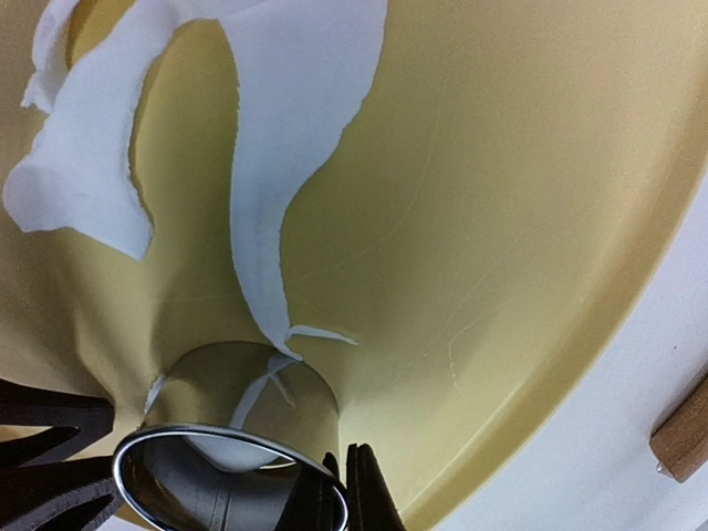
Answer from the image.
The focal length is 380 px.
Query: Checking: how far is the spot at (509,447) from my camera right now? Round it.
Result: About 11 cm from the camera.
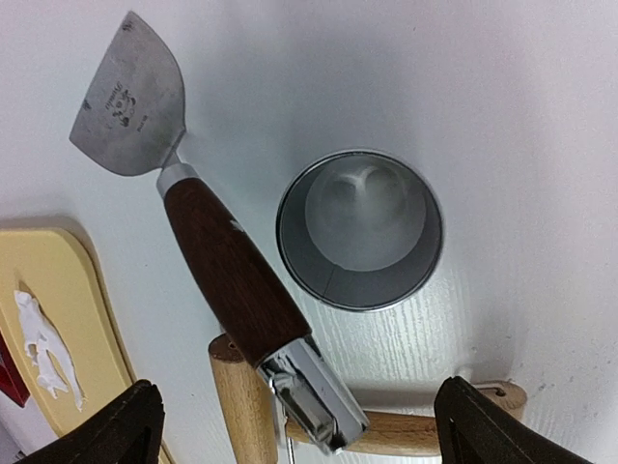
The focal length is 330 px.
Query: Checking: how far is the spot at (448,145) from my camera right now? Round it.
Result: About 13 cm from the camera.
